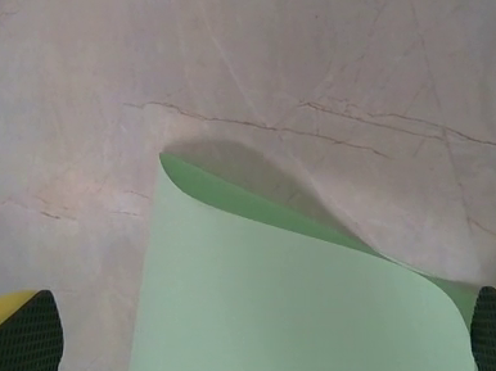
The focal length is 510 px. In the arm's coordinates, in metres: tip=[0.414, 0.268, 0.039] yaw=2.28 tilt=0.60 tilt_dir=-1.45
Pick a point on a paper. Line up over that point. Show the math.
Paper: at (284, 327)
Spot straight below the gripper: (320, 265)
Gap right in the image ~ -0.009 m
Gap up in the image ~ -0.018 m
Image right, in the arm's axes = (cos(yaw), sin(yaw)) = (cos(2.28), sin(2.28)) = (-0.651, 0.759)
Image up, in the arm's axes = (-sin(yaw), cos(yaw)) = (-0.759, -0.651)
Move = gap right * image right + gap up * image up = -0.009 * (-0.651, 0.759) + (-0.018) * (-0.759, -0.651) = (0.020, 0.005) m
Goal = tip + move = (0.414, 0.268) + (0.020, 0.005) = (0.434, 0.273) m
Length of the move = sqrt(0.020**2 + 0.005**2) = 0.021 m
Already lined up (within 0.02 m)? 0.021 >= 0.02, so no
